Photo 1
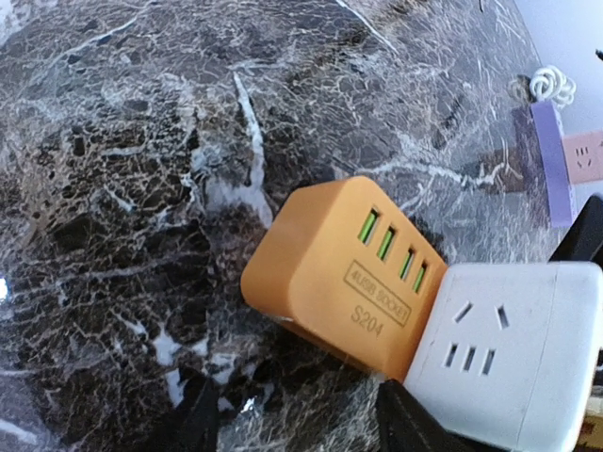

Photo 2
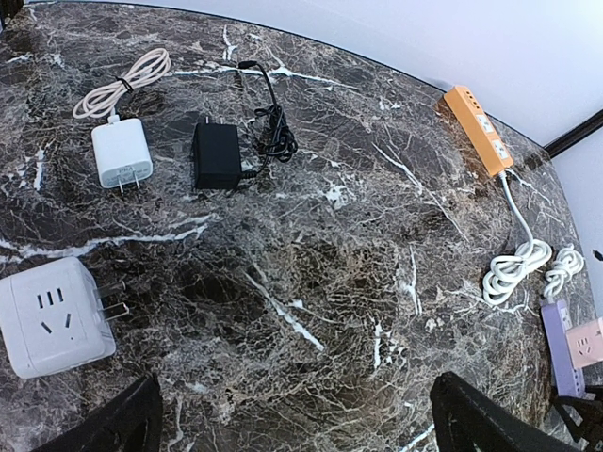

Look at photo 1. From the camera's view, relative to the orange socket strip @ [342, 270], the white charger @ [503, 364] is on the right.
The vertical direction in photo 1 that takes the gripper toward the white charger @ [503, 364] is up.
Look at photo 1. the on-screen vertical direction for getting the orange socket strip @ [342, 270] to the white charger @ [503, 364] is down
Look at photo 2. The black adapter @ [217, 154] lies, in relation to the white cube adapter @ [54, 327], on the right side of it in the image.
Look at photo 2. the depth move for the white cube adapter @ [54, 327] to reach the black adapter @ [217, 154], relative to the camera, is farther
